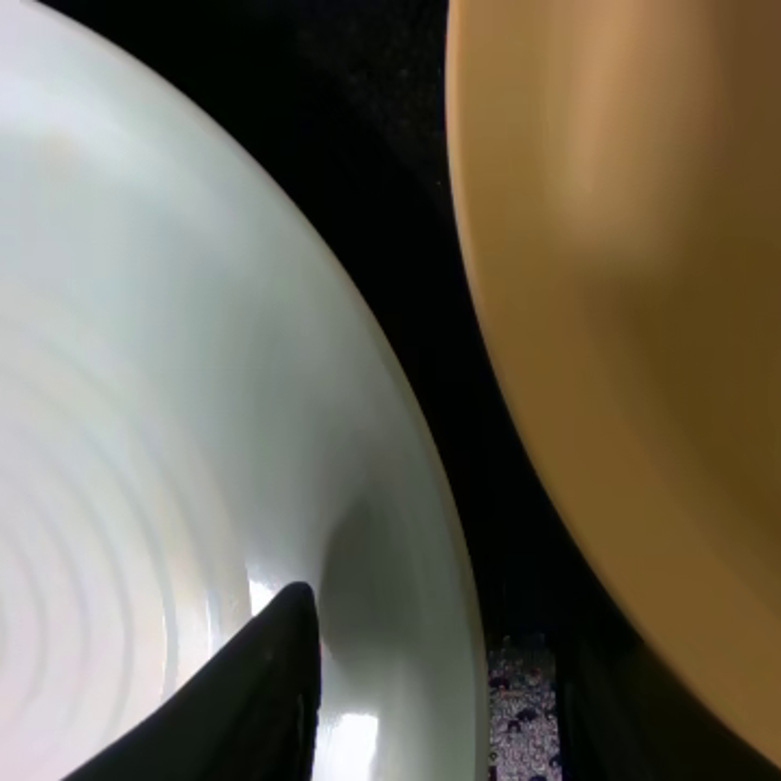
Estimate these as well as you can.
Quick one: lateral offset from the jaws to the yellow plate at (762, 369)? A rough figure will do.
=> 0.04 metres to the right.
